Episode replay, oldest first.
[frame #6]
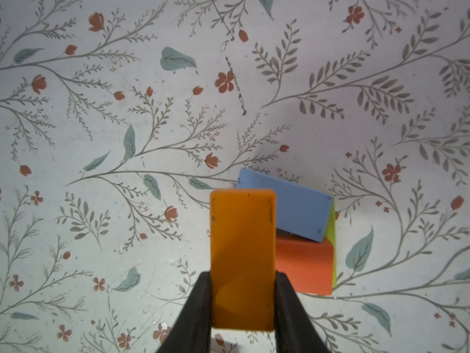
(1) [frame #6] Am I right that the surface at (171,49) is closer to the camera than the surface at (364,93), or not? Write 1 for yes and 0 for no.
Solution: 0
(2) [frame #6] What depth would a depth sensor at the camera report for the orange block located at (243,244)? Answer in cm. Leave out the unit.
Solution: 8.3
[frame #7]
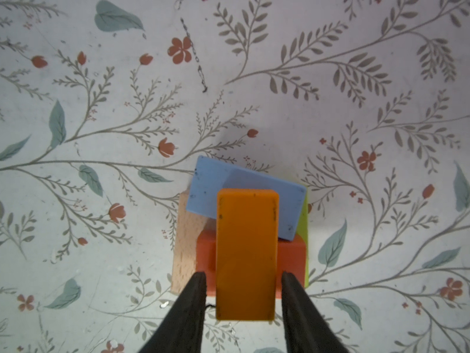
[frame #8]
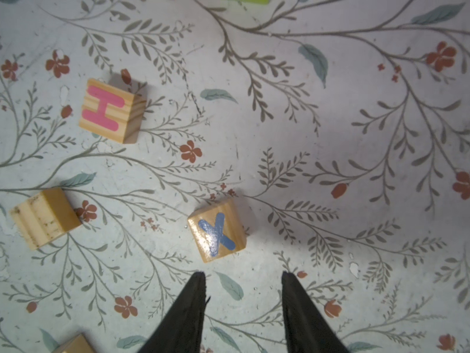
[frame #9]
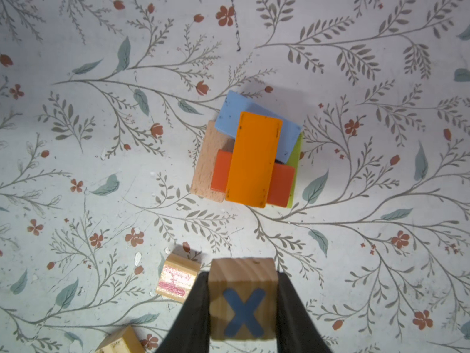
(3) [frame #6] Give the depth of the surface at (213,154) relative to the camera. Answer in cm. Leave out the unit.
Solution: 16.1
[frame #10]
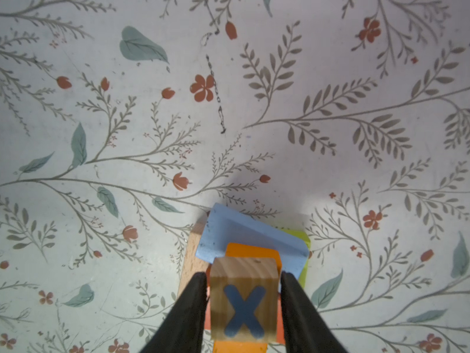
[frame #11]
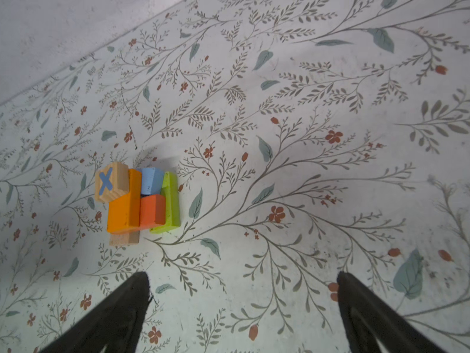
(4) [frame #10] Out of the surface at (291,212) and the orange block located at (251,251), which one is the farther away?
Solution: surface at (291,212)
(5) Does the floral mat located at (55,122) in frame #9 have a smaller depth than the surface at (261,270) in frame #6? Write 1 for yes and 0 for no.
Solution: 0
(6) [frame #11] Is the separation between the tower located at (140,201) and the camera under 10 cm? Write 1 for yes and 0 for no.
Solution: 0
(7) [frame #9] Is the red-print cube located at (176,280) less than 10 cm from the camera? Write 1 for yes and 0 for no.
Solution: 0
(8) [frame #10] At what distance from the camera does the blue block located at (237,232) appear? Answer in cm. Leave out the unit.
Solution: 11.1
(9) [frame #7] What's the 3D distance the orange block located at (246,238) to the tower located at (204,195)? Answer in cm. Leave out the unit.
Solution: 3.1
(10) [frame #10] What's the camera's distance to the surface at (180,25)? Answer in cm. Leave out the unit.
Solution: 12.3
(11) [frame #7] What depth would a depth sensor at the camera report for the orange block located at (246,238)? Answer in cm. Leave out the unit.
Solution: 9.1
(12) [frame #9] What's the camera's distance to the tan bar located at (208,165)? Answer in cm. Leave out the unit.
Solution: 16.4
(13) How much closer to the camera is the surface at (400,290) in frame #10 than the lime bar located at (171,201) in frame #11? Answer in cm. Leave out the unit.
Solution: 8.1
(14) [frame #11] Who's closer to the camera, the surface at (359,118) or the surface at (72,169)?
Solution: surface at (359,118)
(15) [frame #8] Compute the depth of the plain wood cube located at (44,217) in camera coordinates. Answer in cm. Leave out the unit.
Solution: 13.8
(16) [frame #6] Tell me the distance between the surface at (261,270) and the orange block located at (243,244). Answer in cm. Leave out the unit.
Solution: 1.3
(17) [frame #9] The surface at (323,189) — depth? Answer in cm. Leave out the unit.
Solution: 17.5
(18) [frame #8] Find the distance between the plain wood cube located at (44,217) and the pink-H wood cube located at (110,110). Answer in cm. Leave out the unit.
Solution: 8.2
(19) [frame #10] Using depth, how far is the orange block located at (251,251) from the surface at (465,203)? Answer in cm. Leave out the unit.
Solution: 15.1
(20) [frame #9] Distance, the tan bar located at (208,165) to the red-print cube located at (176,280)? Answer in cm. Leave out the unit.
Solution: 9.7
